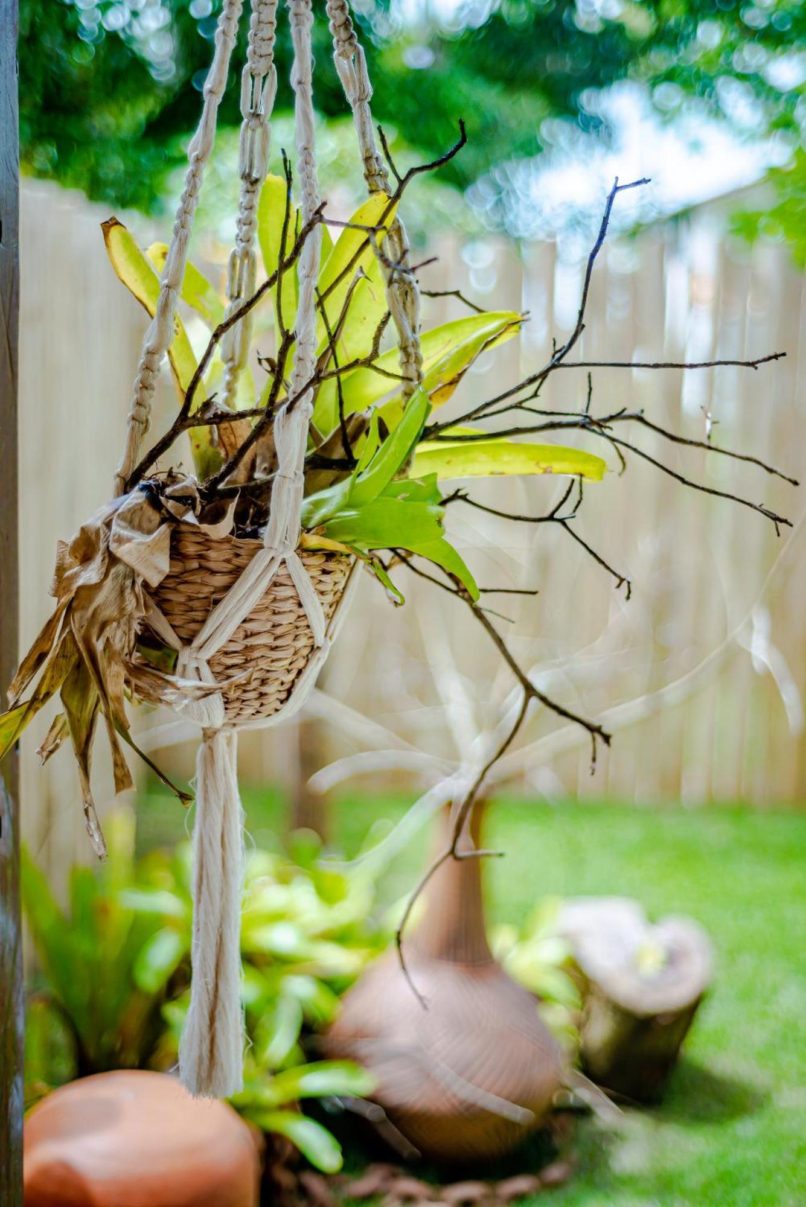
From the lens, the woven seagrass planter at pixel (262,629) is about 1.174 metres away.
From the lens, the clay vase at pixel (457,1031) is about 2.094 metres away.
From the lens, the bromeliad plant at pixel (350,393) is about 1.322 metres away.
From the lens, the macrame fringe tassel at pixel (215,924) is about 1.261 metres away.
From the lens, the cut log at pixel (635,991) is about 2.297 metres away.
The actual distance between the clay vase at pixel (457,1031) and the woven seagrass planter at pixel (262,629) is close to 1.128 metres.
